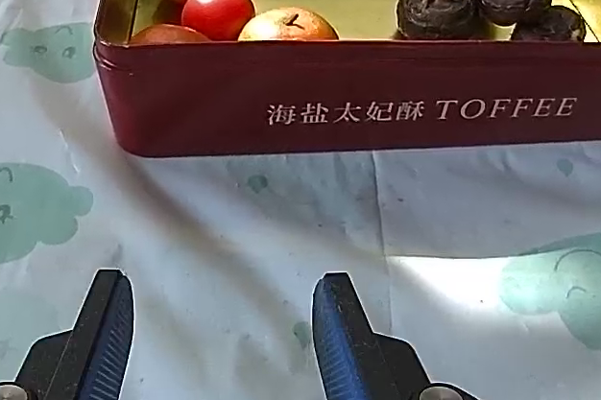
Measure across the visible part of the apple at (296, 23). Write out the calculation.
Physical size: about 3.2 cm
Endpoints: (246, 24), (328, 23)
Size in the image = sqrt((328 - 246)^2 + (24 - 23)^2) = 82 px
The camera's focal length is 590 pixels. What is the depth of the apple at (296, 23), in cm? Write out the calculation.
Depth = focal length * physical size / size in the image = 590 * 3.2 / 82 = 23.0 cm
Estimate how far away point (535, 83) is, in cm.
19.5
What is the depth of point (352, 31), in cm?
27.2
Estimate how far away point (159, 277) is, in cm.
18.8
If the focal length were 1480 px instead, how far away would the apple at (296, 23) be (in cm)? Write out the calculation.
Depth = focal length * physical size / size in the image = 1480 * 3.2 / 82 = 57.8 cm
